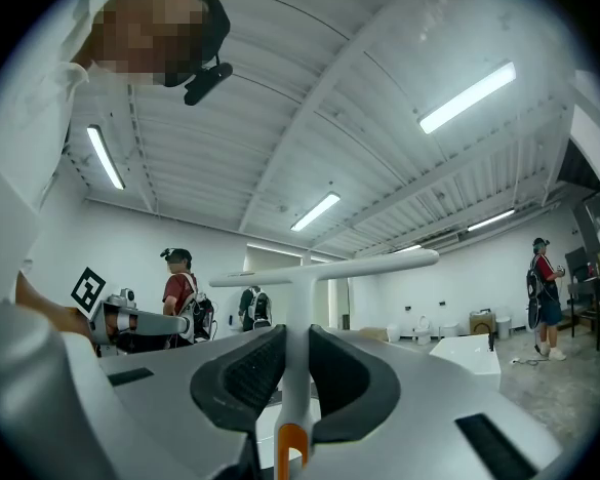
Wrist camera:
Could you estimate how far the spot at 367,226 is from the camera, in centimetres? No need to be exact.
Roughly 345 centimetres from the viewpoint.
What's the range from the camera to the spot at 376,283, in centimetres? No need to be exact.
About 512 centimetres.
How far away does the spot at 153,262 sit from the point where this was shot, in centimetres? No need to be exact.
Looks like 235 centimetres.
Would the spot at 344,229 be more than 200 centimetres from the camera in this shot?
Yes
